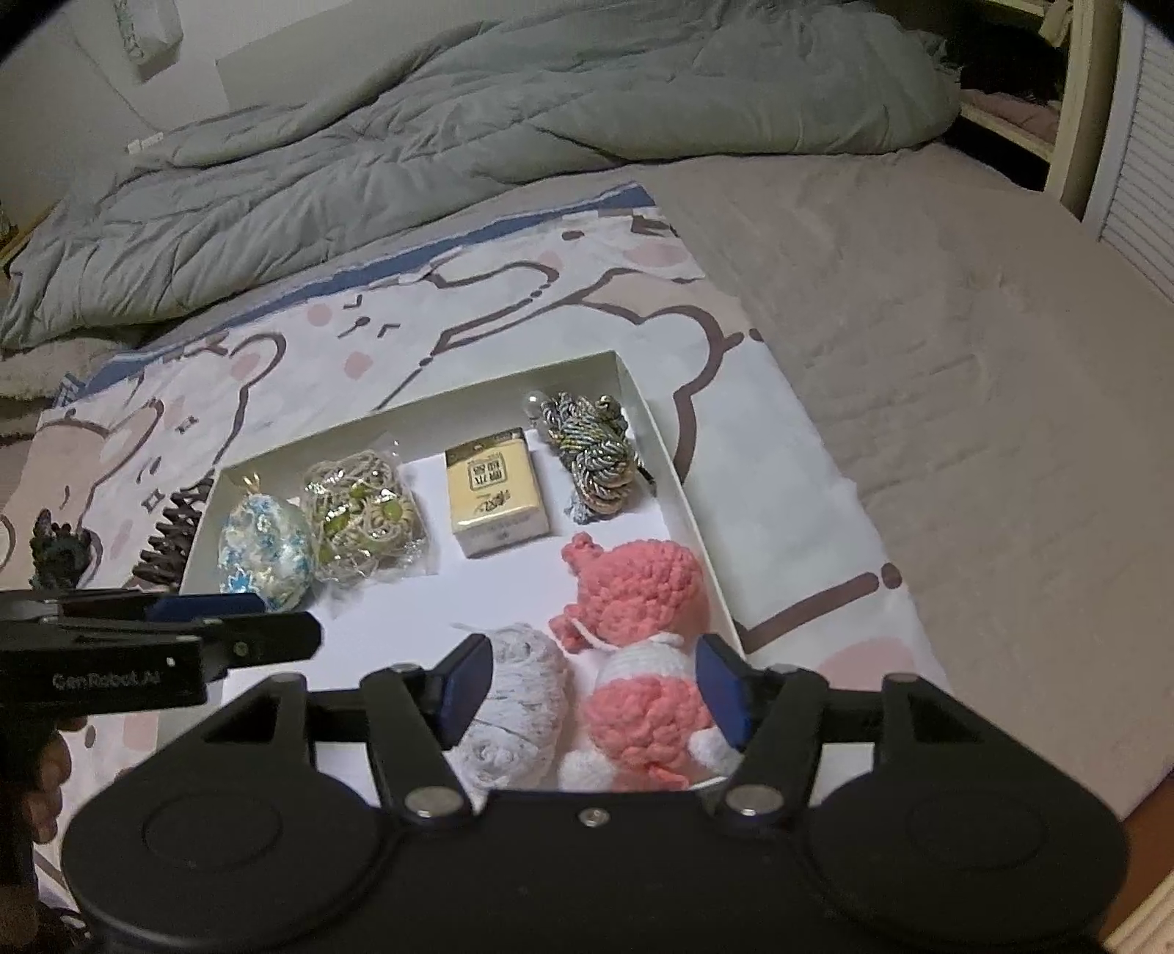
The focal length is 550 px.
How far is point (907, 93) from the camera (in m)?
0.618
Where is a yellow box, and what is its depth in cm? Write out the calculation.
Location: (495, 501)
Edges: (449, 504), (535, 479)
Size in the image = sqrt((535 - 449)^2 + (504 - 479)^2) = 90 px
Real size: about 5.4 cm
Distance from the camera = focal length * real size / size in the image = 550 * 5.4 / 90 = 33.0 cm
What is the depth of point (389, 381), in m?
0.447
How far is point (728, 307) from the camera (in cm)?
39.0
